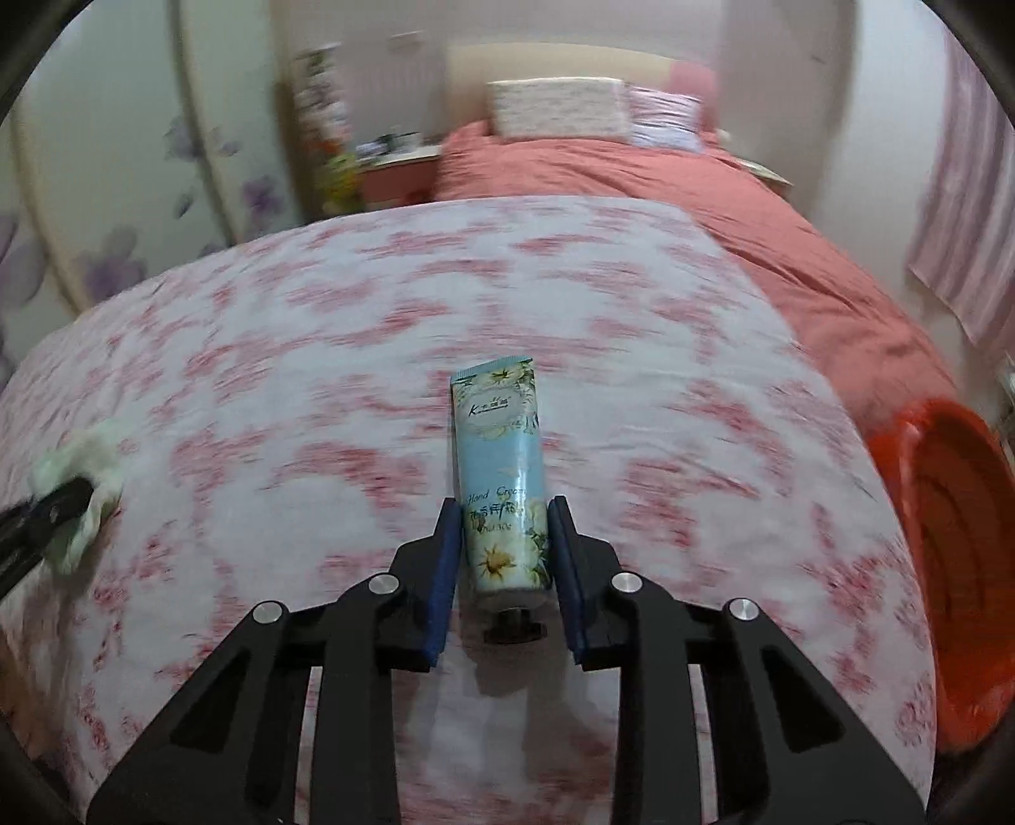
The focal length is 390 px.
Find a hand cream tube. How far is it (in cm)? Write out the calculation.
Location: (505, 482)
Endpoints: (460, 503), (545, 496)
Size in the image = sqrt((545 - 460)^2 + (503 - 496)^2) = 85 px
Physical size: about 2.6 cm
Depth = focal length * physical size / size in the image = 390 * 2.6 / 85 = 11.9 cm
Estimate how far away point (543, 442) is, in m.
0.16
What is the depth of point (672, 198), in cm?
106.7
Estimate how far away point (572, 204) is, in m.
0.32
